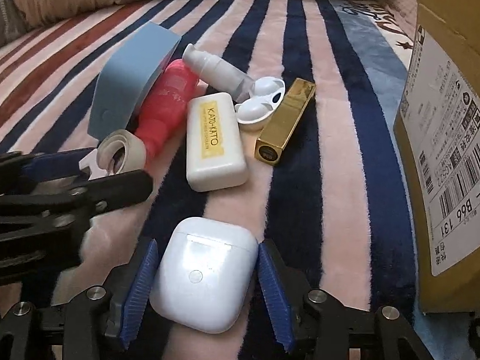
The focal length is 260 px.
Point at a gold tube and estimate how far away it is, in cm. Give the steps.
Location: (284, 122)
Edges: (272, 114), (296, 127)
Span in the image = √((296 − 272)² + (127 − 114)²) = 27 px
Real span ≈ 1.8 cm
Depth = focal length × real span / span in the image = 260 × 1.8 / 27 = 17.3 cm
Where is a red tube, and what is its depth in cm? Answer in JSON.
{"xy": [163, 101], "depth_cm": 17.9}
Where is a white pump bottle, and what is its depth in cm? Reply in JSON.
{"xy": [216, 69], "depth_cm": 19.4}
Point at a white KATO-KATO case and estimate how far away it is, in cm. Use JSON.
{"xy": [214, 141], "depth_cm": 15.8}
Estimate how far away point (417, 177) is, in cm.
12.1
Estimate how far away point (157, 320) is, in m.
0.112
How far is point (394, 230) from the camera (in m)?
0.121
